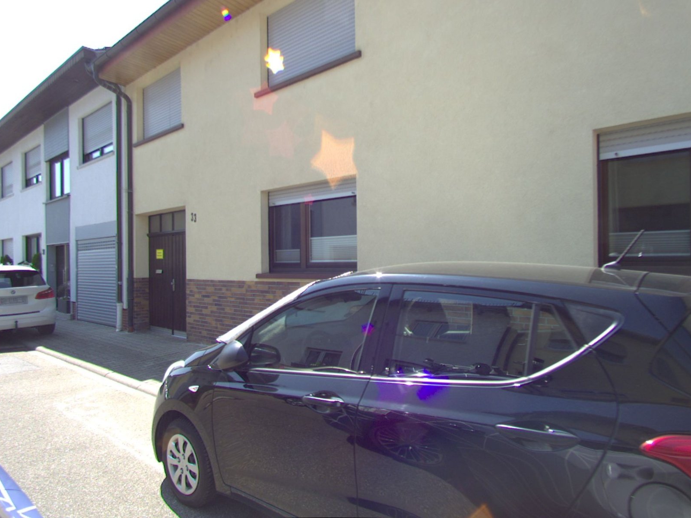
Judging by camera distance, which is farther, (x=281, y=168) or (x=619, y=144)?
(x=281, y=168)

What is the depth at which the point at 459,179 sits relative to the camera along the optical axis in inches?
182

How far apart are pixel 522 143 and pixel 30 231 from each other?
15.8 metres

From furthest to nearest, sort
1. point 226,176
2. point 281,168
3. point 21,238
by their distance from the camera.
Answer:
1. point 21,238
2. point 226,176
3. point 281,168

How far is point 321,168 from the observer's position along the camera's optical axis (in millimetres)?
5880

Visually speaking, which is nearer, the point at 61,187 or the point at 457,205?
the point at 457,205

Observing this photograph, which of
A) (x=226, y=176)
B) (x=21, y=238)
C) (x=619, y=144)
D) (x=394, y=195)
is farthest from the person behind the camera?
(x=21, y=238)

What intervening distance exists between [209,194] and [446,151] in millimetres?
4512

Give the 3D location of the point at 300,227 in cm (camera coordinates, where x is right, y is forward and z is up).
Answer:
(-66, 633, 45)

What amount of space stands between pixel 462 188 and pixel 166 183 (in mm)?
6240

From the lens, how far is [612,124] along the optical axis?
378cm

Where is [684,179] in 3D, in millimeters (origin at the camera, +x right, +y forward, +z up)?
(5015, 6514, 1149)

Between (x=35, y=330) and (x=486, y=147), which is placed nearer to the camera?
(x=486, y=147)

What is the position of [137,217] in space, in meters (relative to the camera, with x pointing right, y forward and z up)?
(-4.67, 9.55, 0.91)

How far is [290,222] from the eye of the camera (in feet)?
22.8

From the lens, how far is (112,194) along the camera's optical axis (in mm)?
10053

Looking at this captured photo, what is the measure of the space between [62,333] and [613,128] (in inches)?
438

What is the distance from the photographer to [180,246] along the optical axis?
875cm

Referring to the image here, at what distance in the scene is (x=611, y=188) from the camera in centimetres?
394

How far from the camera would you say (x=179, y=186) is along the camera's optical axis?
8188mm

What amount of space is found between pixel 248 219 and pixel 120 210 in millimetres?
4578

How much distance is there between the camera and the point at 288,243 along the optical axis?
7.06 m

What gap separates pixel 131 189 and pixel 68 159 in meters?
4.33
